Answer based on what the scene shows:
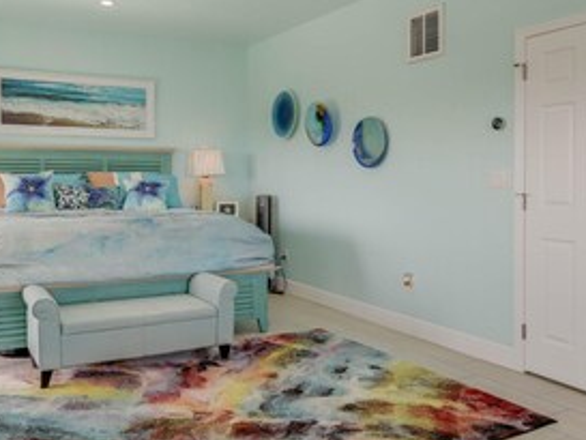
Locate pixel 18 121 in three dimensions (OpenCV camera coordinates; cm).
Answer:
(-258, -93, 550)

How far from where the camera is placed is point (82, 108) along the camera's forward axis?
5.78 m

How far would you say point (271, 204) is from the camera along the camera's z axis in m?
6.14

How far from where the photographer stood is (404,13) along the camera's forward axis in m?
4.50

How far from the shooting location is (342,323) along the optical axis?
4882 millimetres

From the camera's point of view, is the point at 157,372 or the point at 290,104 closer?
the point at 157,372

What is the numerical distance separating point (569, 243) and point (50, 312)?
2.88m

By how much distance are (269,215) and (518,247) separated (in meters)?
2.85

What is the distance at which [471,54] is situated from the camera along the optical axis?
13.1 ft

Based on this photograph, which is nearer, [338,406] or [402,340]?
[338,406]

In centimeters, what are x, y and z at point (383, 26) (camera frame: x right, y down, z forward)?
(70, -153, 472)

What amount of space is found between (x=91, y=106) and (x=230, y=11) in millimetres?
1722

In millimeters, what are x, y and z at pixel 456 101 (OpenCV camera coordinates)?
(1094, -811, 4121)

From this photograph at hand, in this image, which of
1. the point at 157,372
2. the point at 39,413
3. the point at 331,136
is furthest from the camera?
the point at 331,136

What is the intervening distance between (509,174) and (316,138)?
207 cm

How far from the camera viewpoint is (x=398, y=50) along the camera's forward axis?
4.58m

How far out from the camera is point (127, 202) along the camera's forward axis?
5.36 metres

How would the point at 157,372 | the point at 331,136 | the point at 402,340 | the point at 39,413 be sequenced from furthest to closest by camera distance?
1. the point at 331,136
2. the point at 402,340
3. the point at 157,372
4. the point at 39,413

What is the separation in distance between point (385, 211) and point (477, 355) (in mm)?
1278

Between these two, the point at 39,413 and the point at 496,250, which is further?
the point at 496,250

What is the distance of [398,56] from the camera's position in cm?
458

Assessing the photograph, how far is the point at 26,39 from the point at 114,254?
9.31 ft

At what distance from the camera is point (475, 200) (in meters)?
4.05
